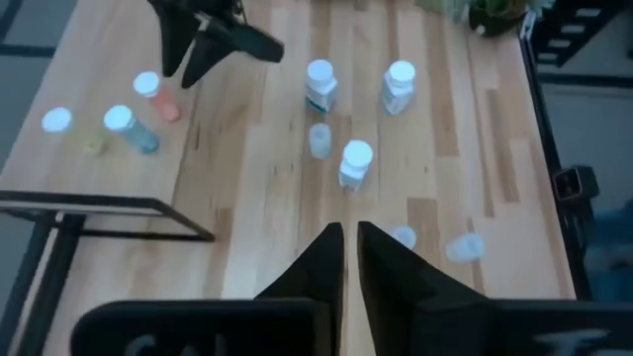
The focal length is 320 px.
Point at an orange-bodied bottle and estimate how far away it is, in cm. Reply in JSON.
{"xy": [148, 88], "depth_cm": 32.3}
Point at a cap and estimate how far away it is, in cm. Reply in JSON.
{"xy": [57, 118], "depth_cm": 31.0}
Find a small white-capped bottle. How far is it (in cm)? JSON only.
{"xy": [399, 83], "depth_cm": 48.4}
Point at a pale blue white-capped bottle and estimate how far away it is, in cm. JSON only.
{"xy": [122, 123], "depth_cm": 31.0}
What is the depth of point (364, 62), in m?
0.59
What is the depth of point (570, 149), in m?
1.45
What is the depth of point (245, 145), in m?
0.53
